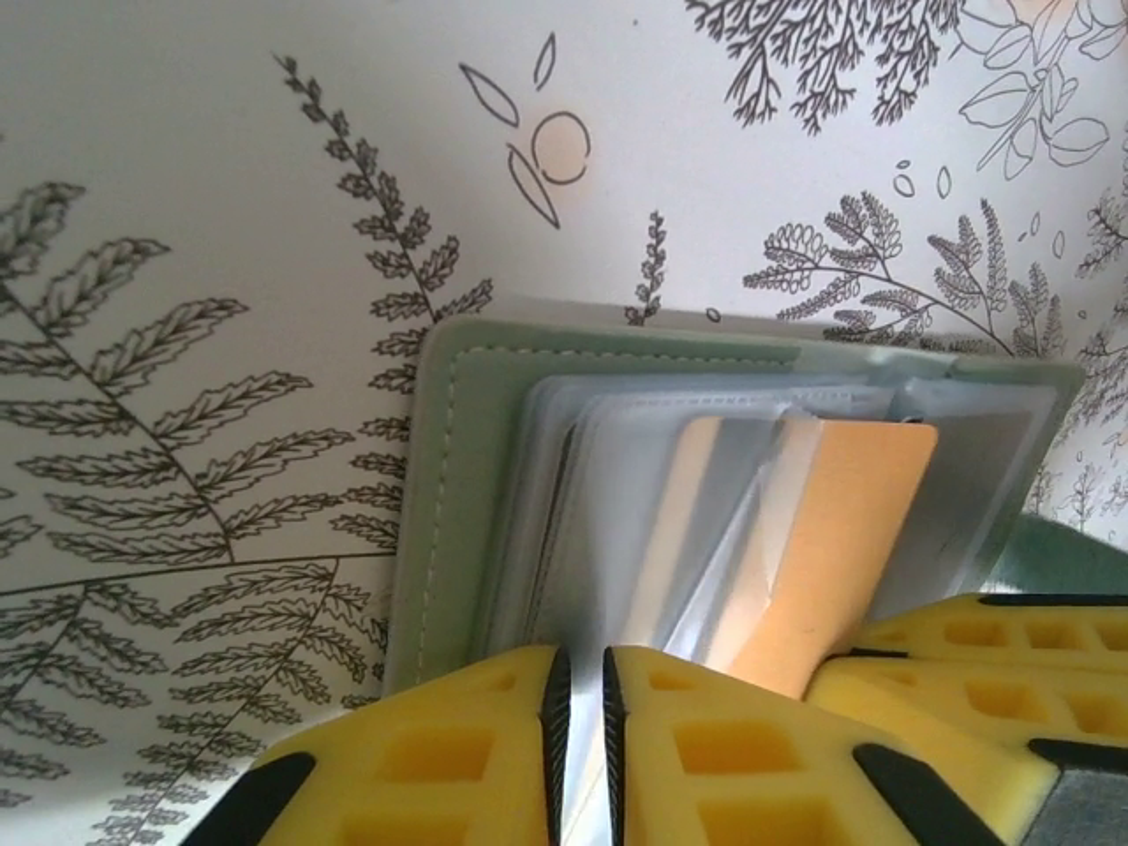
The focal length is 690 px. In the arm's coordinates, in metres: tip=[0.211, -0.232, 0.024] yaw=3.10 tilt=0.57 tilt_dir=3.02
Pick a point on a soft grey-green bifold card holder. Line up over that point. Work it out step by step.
Soft grey-green bifold card holder: pixel (480, 369)
Spot straight below the gripper: (567, 656)
Gap right in the image ≈ -0.006 m
Gap up in the image ≈ 0.043 m
Image right, in the arm's axes = (cos(yaw), sin(yaw)) = (cos(3.10), sin(3.10)) = (-0.999, 0.042)
Image up, in the arm's axes = (-sin(yaw), cos(yaw)) = (-0.042, -0.999)
Move = gap right * image right + gap up * image up = -0.006 * (-0.999, 0.042) + 0.043 * (-0.042, -0.999) = (0.004, -0.043) m
Goal = tip + move = (0.211, -0.232) + (0.004, -0.043) = (0.215, -0.275) m
Distance to move = sqrt(0.004^2 + (-0.043)^2) = 0.043 m
Lined up already (within 0.02 m)? 0.043 >= 0.02, so no
